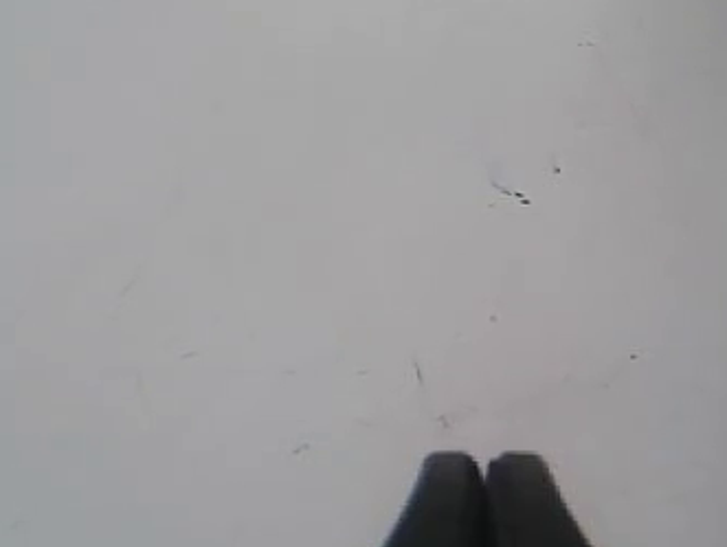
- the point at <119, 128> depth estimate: 36.8 centimetres
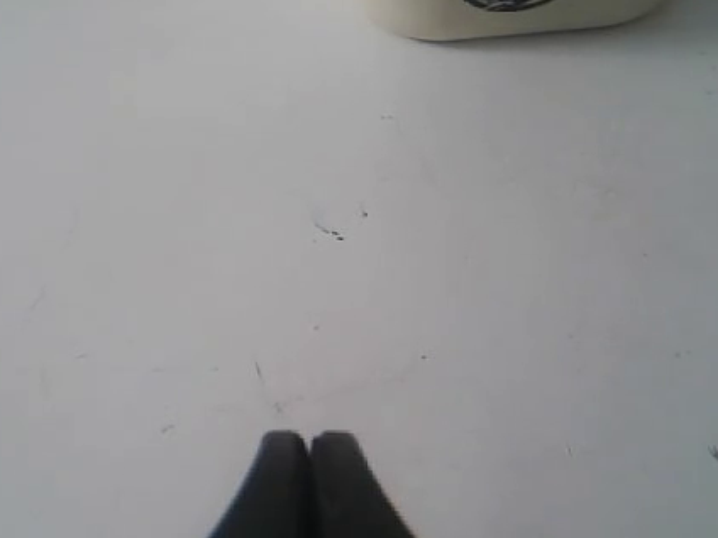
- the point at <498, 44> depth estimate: 41.3 centimetres
